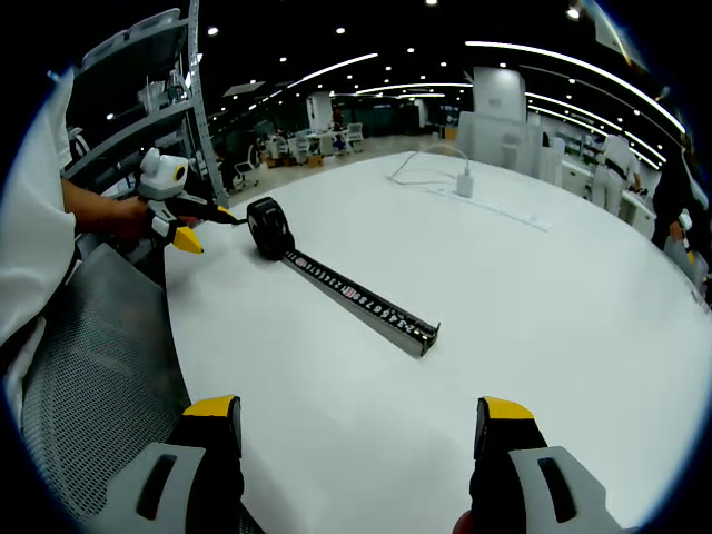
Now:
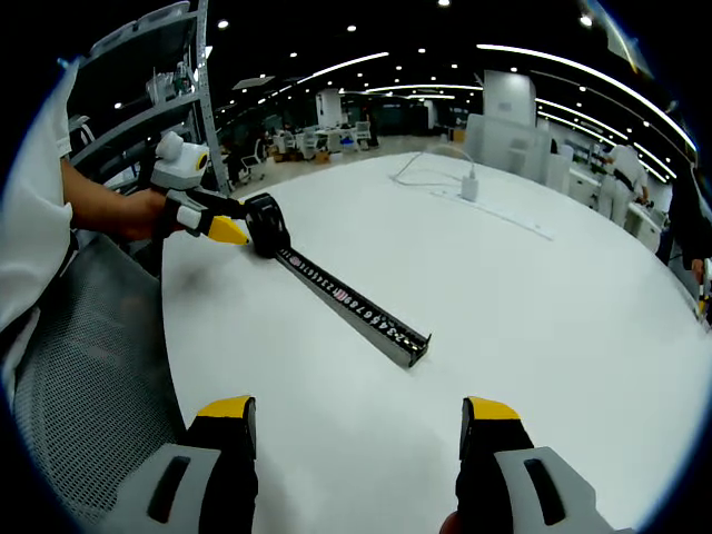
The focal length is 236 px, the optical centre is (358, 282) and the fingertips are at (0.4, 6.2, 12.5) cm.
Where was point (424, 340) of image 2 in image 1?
[433, 329]
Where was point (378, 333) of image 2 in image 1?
[389, 325]
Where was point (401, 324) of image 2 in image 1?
[410, 316]
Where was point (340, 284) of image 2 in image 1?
[348, 281]
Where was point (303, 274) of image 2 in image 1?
[309, 274]
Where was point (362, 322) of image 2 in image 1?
[372, 316]
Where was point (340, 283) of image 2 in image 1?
[348, 280]
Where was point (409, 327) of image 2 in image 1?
[419, 318]
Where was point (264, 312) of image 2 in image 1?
[273, 311]
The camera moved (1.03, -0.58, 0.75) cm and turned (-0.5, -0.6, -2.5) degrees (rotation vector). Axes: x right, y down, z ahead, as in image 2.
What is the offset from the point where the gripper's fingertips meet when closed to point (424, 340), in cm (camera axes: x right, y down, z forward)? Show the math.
In image 1: (433, 329)
Lens distortion: small
Without the rotation = (433, 329) rotated by (0.5, 0.6, 2.5) degrees = (434, 330)
Parallax in x = 434 - 424 = 10 px
Pixels from centre = 434 - 358 = 76 px
Depth = (focal length × move right - pixels from centre × move ahead) / parallax = (236 × 1.03 - 76 × 0.75) / 10 = (243.08 - 57) / 10 = 186.08 / 10 = 18.6 cm
Right of the camera ≈ 5.4 cm
Down from the camera ≈ 4.8 cm
Offset = (right, down, depth) - fingertips = (5.4, 4.8, 18.6) - (0.4, 6.2, 12.5) = (5.0, -1.4, 6.1) cm
If I closed now, would that point be between the fingertips? no
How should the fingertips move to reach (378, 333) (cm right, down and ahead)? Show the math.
In image 1: (389, 325)
Lens distortion: too large to triangulate
Depth by eye ≈ 19.9 cm
Right of the camera = (x - centre x) × depth / focal length = (378 - 358) × 19.9 / 236 = 1.7 cm
Down from the camera = (y - centre y) × depth / focal length = (333 - 282) × 19.9 / 236 = 4.3 cm
Offset = (right, down, depth) - fingertips = (1.7, 4.3, 19.9) - (0.4, 6.2, 12.5) = (1.3, -1.9, 7.4) cm
If I closed now, would that point be between the fingertips? no
